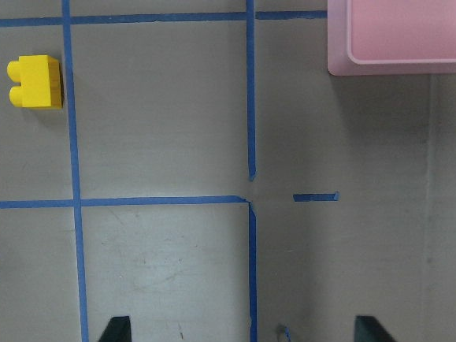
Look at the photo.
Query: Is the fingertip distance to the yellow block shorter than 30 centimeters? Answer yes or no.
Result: no
